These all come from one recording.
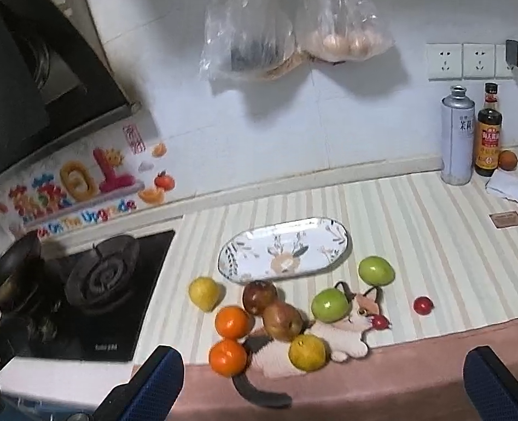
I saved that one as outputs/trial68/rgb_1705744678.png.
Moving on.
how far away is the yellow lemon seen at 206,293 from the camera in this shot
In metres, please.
0.644 m
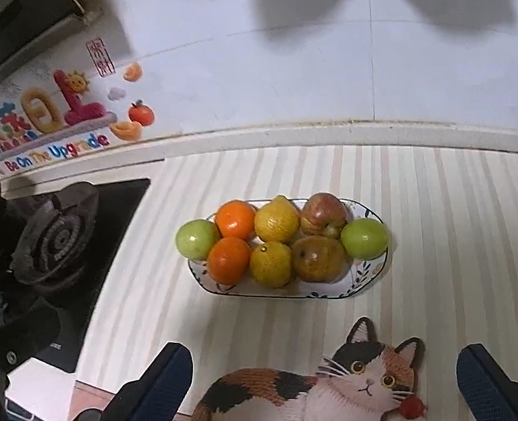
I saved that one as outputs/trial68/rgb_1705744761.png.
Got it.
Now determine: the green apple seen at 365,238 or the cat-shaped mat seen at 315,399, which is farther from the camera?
the green apple
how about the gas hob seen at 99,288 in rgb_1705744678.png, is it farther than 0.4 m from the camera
yes
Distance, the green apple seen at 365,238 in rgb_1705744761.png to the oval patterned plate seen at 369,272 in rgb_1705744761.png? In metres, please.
0.046 m
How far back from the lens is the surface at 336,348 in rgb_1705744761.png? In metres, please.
0.375 m
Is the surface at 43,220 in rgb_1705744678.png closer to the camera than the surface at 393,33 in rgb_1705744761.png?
no
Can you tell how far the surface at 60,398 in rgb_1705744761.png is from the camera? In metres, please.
0.421 m
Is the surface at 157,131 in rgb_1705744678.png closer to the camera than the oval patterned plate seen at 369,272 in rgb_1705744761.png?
no
